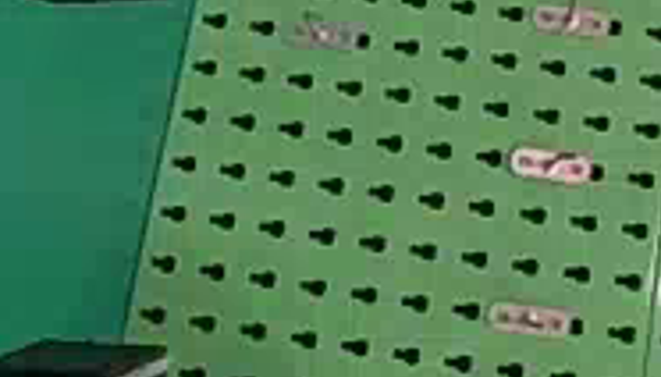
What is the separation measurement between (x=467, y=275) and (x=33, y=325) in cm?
36.4

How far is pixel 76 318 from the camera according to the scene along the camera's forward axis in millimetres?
714

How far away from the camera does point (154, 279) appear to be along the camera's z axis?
798mm

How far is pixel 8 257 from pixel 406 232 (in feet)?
1.09

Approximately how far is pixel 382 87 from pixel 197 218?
22.3 cm

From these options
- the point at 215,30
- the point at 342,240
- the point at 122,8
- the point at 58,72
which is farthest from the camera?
the point at 215,30

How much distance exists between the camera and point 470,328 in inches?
28.51

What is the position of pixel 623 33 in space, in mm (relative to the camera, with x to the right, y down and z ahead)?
(293, -155, 726)

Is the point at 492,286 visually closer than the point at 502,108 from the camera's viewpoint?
Yes

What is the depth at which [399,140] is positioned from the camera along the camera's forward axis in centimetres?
79.4

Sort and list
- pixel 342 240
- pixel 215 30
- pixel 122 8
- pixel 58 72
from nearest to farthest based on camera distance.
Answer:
pixel 58 72 → pixel 122 8 → pixel 342 240 → pixel 215 30

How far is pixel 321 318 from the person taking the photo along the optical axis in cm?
75.7

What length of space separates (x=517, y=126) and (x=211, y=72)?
1.066ft

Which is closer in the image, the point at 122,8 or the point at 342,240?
the point at 122,8

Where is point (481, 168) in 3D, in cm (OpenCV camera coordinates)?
(14.9, -1.9, 74.1)

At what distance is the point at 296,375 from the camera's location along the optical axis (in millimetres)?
755

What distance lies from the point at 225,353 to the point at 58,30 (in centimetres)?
33.1

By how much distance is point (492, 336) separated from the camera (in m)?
0.72

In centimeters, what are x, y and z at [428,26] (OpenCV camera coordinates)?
(10.0, -16.4, 77.2)

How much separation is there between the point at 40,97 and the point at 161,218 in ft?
0.71

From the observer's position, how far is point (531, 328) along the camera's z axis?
2.340ft

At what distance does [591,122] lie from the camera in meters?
0.75

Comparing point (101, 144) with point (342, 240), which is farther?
point (342, 240)
